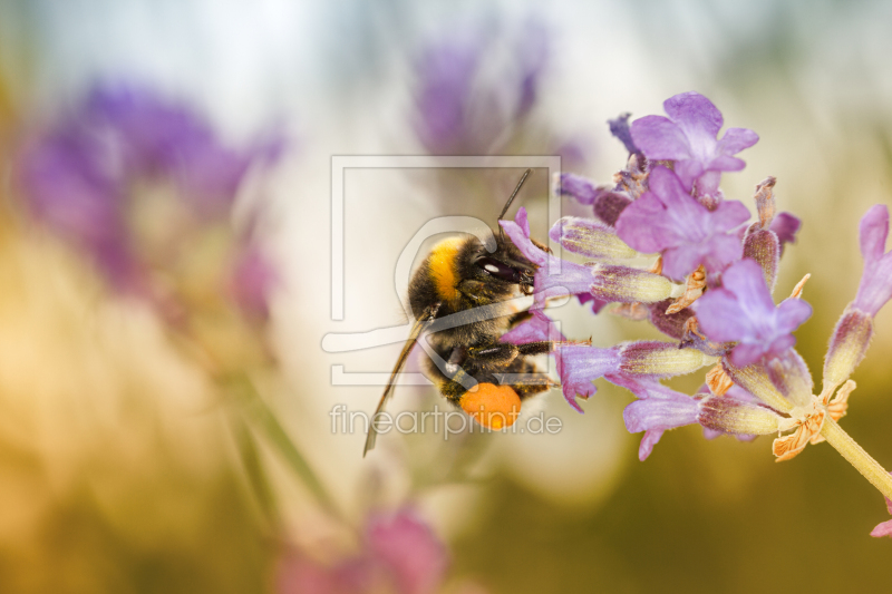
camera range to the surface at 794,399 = 3.6 cm
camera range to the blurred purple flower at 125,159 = 7.9 cm
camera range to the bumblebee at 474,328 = 5.0 cm
